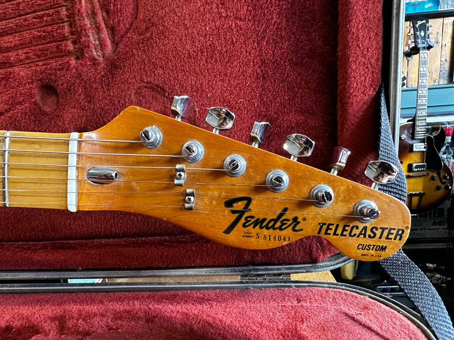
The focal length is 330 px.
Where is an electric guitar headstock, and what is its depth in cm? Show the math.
Position in the image: (233, 186)
Endpoints: (79, 152), (408, 224)
Size in the image = √((408 - 79)² + (224 - 152)²) = 337 px
Actual size ≈ 18.0 cm
Distance from the camera = focal length × actual size / size in the image = 330 × 18.0 / 337 = 17.6 cm
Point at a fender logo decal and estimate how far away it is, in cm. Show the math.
Position in the image: (258, 220)
Endpoints: (224, 205), (302, 228)
Size in the image = √((302 - 224)² + (228 - 205)²) = 81 px
Actual size ≈ 4.4 cm
Distance from the camera = focal length × actual size / size in the image = 330 × 4.4 / 81 = 17.9 cm
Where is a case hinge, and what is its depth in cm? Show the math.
Position in the image: (265, 277)
Endpoints: (240, 278), (290, 277)
Size in the image = √((290 - 240)² + (278 - 277)²) = 50 px
Actual size ≈ 3.4 cm
Distance from the camera = focal length × actual size / size in the image = 330 × 3.4 / 50 = 22.4 cm
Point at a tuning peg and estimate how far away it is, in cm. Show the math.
Position in the image: (378, 179)
Endpoints: (361, 221), (385, 161)
Size in the image = √((385 - 361)² + (221 - 161)²) = 65 px
Actual size ≈ 3.4 cm
Distance from the camera = focal length × actual size / size in the image = 330 × 3.4 / 65 = 17.3 cm
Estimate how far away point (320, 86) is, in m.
0.211
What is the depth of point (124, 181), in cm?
18.0
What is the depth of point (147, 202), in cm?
18.2
